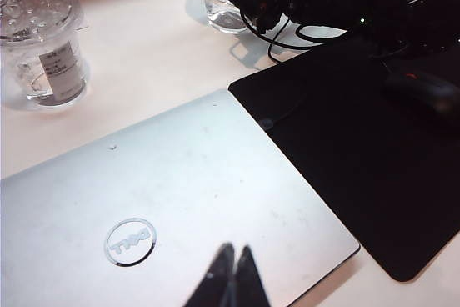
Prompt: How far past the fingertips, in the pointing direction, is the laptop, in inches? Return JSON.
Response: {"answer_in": 6.8}

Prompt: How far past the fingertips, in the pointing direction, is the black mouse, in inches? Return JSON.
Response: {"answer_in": 13.3}

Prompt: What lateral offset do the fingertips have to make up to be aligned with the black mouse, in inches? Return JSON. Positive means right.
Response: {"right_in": 7.9}

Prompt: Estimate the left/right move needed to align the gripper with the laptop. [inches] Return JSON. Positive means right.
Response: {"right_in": -4.8}

